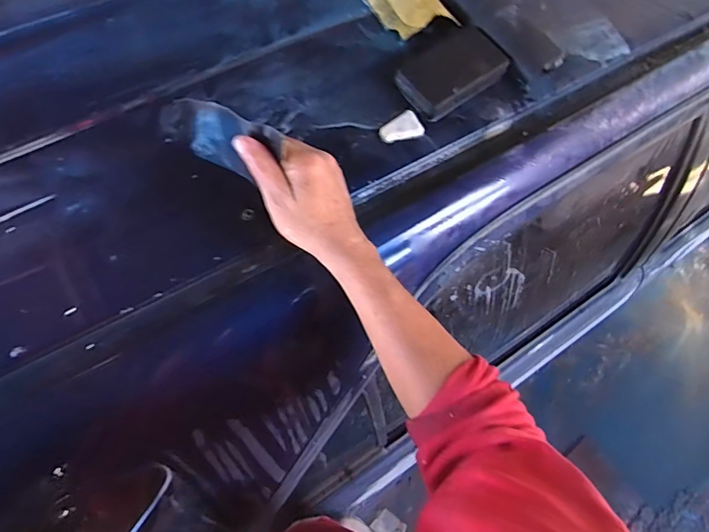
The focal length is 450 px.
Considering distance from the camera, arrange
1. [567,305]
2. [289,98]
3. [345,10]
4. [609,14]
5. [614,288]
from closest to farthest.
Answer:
1. [289,98]
2. [345,10]
3. [609,14]
4. [567,305]
5. [614,288]

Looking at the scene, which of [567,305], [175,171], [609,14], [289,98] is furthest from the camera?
[567,305]

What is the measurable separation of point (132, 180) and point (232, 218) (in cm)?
11.2

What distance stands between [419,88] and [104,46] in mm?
384

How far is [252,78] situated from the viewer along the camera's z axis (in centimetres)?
53.3

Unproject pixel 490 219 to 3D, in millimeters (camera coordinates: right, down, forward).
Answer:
(168, -58, 552)

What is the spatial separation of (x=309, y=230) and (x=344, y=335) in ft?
0.543

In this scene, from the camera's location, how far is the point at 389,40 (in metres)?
0.580

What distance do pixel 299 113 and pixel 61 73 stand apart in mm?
284

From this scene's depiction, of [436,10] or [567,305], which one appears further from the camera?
[567,305]

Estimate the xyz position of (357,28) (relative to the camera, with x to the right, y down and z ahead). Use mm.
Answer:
(3, -313, 589)

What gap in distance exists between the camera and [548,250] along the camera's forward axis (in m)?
0.724

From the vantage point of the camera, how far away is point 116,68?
1.750 feet

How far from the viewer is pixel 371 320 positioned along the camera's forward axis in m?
0.400

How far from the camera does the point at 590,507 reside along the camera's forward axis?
273mm

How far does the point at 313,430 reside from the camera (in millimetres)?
563

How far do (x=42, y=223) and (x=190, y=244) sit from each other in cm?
14.3

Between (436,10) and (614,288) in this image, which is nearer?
(436,10)

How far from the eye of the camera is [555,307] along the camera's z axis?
1.001 m

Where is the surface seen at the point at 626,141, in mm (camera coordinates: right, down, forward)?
(393, -180, 645)

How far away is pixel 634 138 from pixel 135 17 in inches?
27.66

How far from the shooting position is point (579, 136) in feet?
1.936

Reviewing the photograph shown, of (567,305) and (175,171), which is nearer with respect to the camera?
(175,171)
